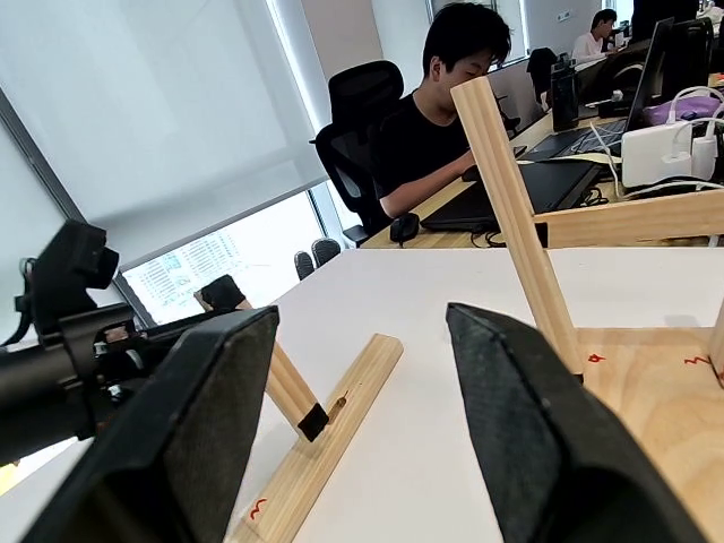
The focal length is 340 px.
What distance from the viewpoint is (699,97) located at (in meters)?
0.729

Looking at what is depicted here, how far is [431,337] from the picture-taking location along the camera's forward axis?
1.252 feet

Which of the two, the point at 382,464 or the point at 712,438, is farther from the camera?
the point at 382,464

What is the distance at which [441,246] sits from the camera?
0.617 meters

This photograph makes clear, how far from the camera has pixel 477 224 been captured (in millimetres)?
614

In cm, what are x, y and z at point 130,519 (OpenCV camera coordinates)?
(-3.5, 3.4, 5.1)

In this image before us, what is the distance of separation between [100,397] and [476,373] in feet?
0.562

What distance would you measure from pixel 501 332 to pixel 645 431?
204mm

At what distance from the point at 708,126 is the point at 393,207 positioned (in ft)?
2.461

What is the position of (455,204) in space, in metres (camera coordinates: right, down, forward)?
(0.200, -0.187, 0.735)

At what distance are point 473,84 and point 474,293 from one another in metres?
0.267

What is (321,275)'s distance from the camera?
2.155 ft

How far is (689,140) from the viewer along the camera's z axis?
444 millimetres

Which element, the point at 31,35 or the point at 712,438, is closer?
the point at 712,438

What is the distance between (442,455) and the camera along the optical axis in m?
0.256

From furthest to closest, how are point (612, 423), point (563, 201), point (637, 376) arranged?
point (563, 201) > point (637, 376) > point (612, 423)

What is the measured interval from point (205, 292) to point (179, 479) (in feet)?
0.578

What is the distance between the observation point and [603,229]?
0.214m

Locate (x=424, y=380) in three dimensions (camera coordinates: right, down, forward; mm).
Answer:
(61, 85, 329)

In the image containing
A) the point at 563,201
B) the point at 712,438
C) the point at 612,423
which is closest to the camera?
the point at 612,423

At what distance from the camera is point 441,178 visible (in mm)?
1024

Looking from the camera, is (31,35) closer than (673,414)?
No

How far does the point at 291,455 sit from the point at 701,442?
0.264 metres
